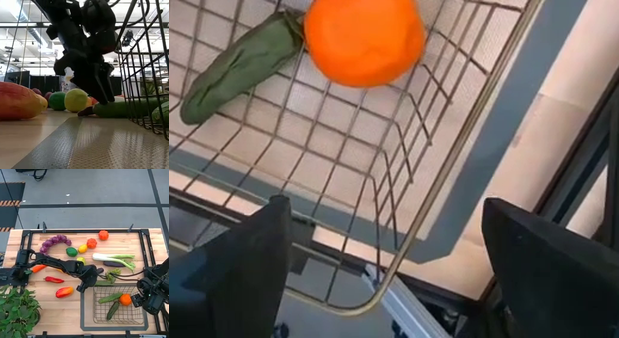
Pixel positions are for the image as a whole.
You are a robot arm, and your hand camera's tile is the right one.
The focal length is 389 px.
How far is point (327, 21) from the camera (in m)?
0.23
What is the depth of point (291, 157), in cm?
33.2
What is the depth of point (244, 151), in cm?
33.7
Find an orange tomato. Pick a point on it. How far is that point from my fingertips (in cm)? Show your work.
Where the fingertips would meet: pixel (394, 213), depth ≈ 10.9 cm
Orange tomato: pixel (365, 26), depth ≈ 22.2 cm
Ahead = object depth - fingertip depth = 22.2 - 10.9 = 11.3 cm
Right of the fingertips ≈ -0.6 cm
Down from the fingertips ≈ -8.8 cm
Straight-line distance = sqrt(ahead^2 + right^2 + down^2) = sqrt(11.3^2 + (-0.6)^2 + (-8.8)^2) = 14.3 cm
